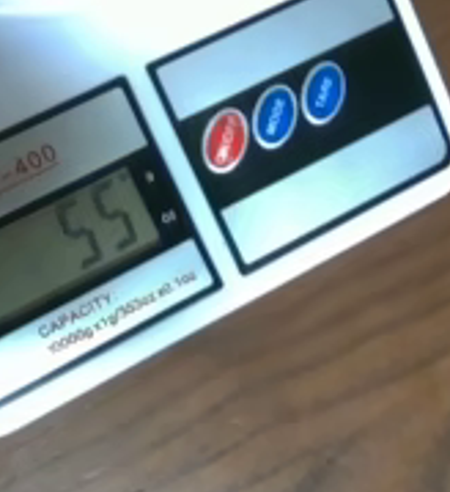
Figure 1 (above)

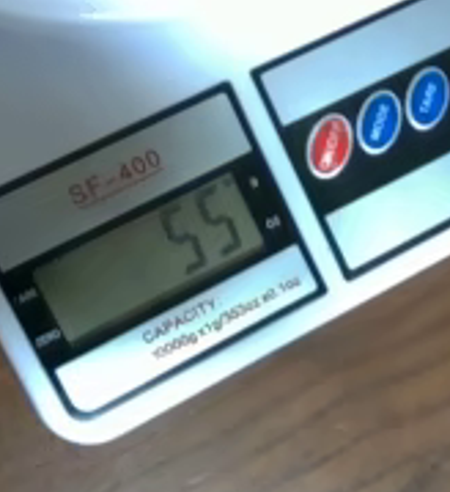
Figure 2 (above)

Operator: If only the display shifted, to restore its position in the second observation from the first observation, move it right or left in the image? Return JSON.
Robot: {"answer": "right"}
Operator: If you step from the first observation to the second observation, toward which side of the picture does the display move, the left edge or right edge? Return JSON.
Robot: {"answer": "right edge"}
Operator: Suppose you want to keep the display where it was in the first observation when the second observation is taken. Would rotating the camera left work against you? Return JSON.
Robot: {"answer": "yes"}
